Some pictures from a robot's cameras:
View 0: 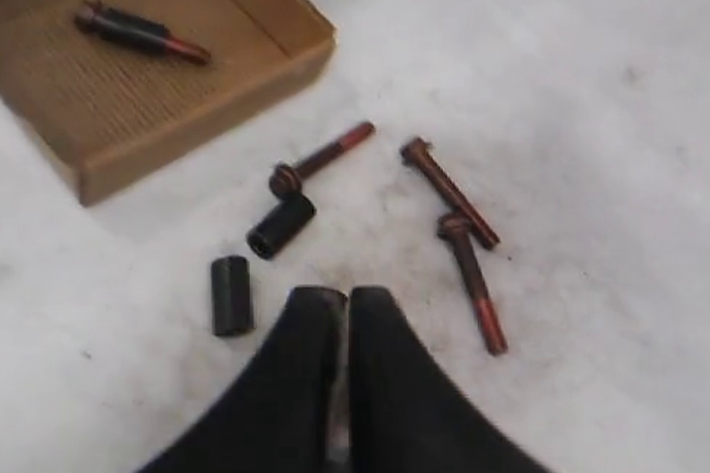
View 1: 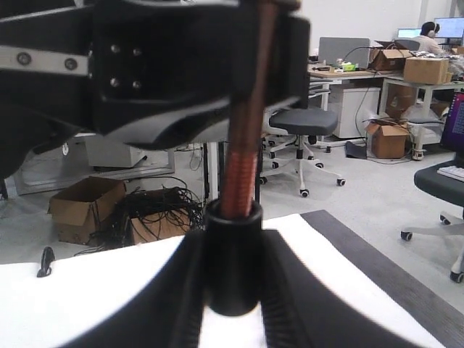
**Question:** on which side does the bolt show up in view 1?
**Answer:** left

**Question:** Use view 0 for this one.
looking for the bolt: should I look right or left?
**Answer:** right

